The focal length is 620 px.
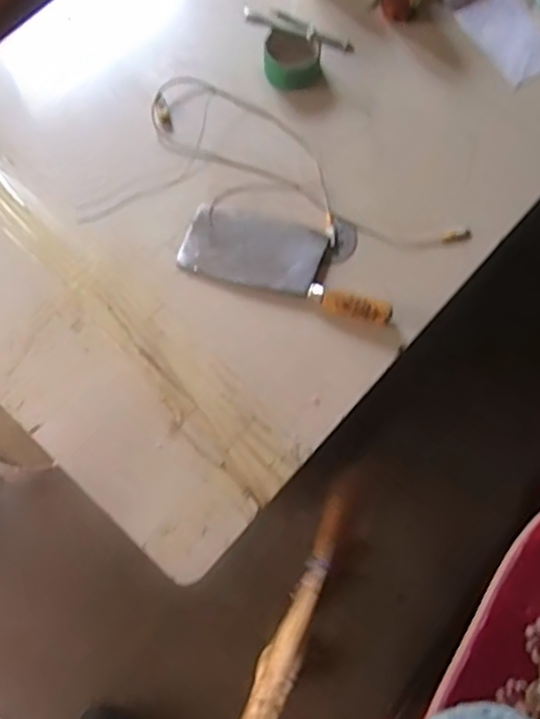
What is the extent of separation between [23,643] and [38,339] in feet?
2.07

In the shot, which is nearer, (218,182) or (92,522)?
(218,182)

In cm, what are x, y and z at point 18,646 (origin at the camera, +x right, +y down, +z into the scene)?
(-45.4, 51.8, 111.1)

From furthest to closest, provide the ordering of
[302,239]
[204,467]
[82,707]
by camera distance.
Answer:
[82,707] → [302,239] → [204,467]

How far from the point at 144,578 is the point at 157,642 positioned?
112mm

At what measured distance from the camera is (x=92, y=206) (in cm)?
87.4

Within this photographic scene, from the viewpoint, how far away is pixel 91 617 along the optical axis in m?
1.12

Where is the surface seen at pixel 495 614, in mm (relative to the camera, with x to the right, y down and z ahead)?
(295, 334, 811)

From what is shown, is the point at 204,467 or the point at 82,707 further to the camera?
the point at 82,707

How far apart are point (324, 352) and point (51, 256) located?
1.307 feet

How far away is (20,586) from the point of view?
1150 millimetres

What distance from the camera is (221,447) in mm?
767

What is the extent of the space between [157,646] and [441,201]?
0.86 m

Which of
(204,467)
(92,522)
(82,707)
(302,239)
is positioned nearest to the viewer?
(204,467)

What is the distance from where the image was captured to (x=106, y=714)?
1035mm

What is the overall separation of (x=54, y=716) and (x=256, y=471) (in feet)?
2.15

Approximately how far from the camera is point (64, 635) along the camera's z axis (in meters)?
1.11

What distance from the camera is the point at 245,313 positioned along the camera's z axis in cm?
81.7

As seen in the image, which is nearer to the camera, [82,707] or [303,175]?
[303,175]

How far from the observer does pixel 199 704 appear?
1.00 metres

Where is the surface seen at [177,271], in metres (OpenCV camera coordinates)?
(-0.127, -0.121, 0.844)

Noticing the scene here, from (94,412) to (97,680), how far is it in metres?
0.56

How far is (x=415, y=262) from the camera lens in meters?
0.83
